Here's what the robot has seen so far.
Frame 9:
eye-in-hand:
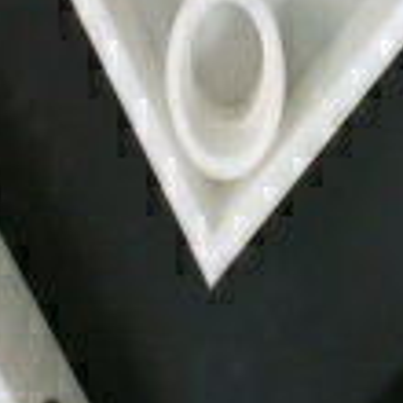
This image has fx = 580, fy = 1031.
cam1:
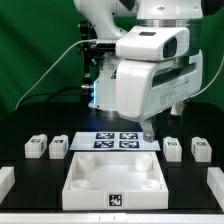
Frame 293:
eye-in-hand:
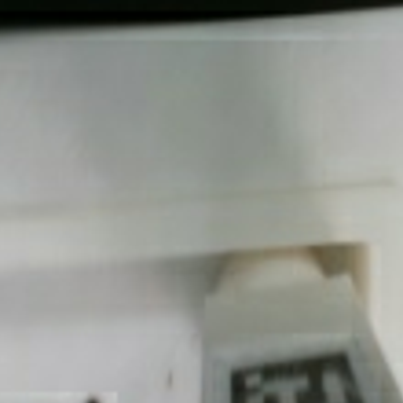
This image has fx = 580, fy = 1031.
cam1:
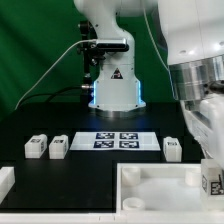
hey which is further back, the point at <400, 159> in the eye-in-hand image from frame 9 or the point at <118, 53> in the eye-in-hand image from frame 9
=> the point at <400, 159> in the eye-in-hand image from frame 9
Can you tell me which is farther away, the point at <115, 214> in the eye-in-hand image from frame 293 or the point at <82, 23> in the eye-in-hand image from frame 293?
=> the point at <82, 23> in the eye-in-hand image from frame 293
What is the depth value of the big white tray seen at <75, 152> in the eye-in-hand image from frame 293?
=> 11.7 centimeters
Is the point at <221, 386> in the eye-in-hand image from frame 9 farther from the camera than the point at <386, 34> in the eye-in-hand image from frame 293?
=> yep
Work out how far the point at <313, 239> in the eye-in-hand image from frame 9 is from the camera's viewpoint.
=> 19.3 centimeters
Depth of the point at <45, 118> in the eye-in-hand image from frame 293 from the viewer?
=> 11.7 centimeters
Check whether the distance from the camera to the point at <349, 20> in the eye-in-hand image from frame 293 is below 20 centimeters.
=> yep
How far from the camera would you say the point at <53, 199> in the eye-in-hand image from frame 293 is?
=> 11.9 centimeters
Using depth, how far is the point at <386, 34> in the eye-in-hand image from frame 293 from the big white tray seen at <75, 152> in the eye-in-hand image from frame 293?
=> 6.3 centimeters
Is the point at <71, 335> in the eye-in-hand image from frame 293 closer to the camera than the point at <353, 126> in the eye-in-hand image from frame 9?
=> yep
